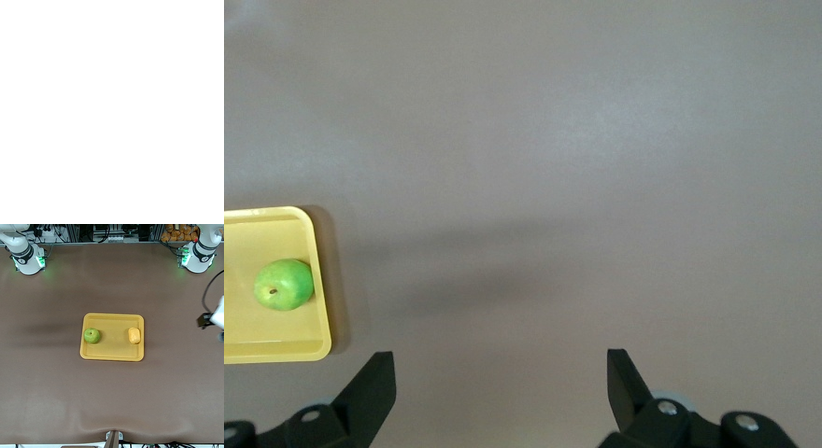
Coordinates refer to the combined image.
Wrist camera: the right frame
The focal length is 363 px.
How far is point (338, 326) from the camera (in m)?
0.626
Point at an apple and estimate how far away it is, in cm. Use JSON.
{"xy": [285, 285], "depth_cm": 54.7}
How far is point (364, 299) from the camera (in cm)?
61.3
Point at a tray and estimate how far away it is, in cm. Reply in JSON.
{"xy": [262, 224], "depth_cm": 59.5}
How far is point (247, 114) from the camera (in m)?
0.582
